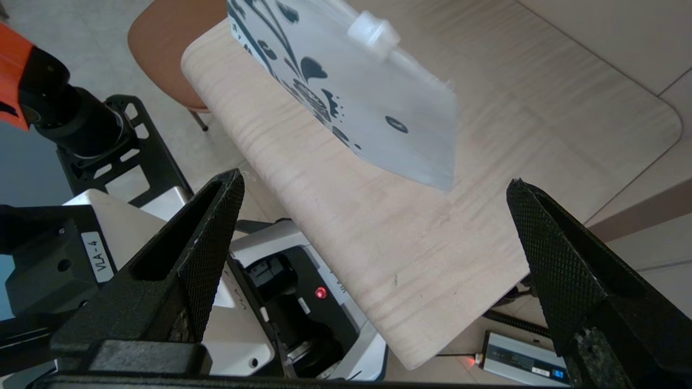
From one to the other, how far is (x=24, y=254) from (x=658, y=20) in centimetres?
53.5

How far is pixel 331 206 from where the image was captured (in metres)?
0.36

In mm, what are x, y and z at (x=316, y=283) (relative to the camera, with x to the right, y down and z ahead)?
(-71, 215, 839)

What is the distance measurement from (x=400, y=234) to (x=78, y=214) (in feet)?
0.86

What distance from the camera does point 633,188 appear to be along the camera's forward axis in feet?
1.02

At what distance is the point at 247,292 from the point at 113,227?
25.8 centimetres

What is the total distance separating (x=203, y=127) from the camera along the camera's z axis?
141.9 centimetres

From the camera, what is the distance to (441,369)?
3.361 feet

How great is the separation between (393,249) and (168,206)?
0.35 m

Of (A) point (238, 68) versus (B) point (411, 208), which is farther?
(A) point (238, 68)

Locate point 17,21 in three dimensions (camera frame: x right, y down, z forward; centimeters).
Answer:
(-178.9, -94.3, 189.2)

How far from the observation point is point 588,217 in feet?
1.03

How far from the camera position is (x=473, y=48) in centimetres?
39.5

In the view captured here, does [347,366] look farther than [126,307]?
Yes

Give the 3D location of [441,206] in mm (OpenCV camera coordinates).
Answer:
(93, 12, 339)

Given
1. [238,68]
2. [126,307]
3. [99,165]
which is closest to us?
[126,307]

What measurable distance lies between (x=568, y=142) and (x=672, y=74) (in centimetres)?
10.8

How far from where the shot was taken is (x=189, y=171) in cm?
137.2

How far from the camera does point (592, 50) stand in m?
0.37

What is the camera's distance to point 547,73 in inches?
14.62

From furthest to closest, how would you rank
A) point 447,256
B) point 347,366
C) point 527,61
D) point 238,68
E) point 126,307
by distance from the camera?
point 347,366 → point 238,68 → point 527,61 → point 447,256 → point 126,307

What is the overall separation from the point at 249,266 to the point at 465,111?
72.3cm

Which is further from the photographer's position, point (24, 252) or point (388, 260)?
point (388, 260)
